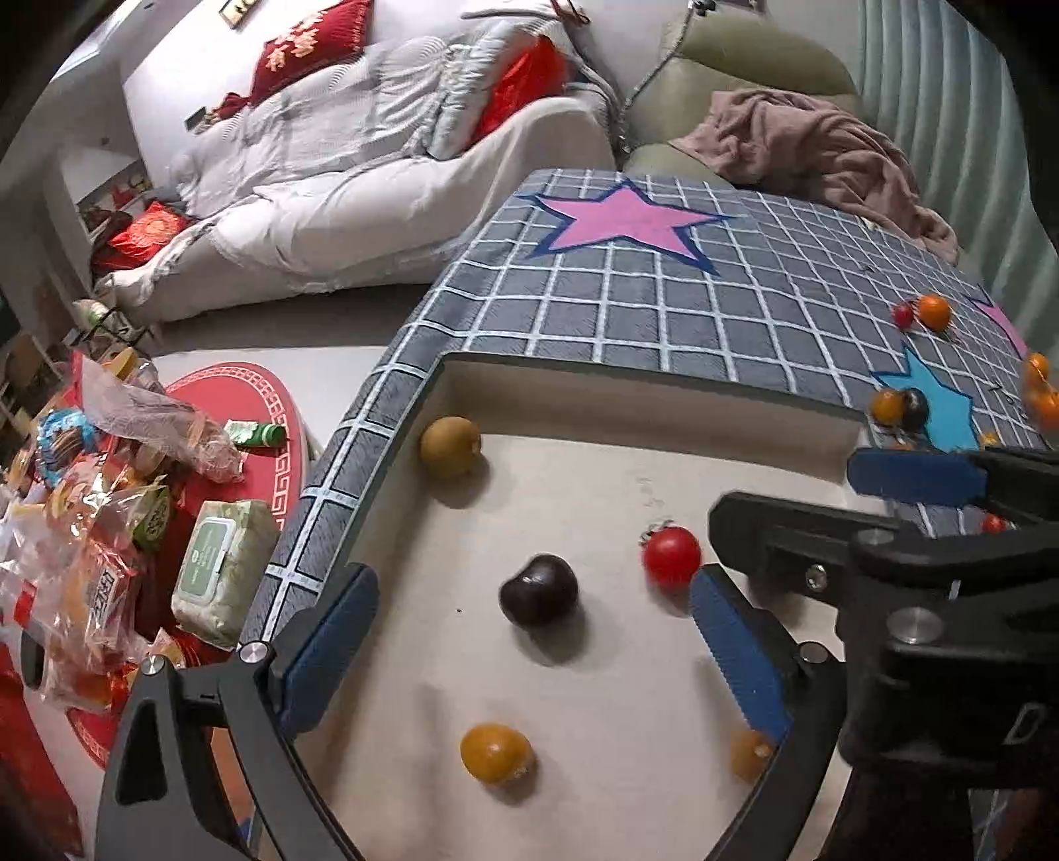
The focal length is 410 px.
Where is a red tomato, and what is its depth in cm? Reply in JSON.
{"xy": [672, 557], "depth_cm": 13.5}
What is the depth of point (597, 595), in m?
0.15
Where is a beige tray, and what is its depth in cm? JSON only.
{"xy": [662, 411], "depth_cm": 17.8}
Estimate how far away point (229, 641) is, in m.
0.28
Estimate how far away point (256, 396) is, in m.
0.54
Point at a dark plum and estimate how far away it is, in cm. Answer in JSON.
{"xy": [538, 590], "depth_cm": 12.7}
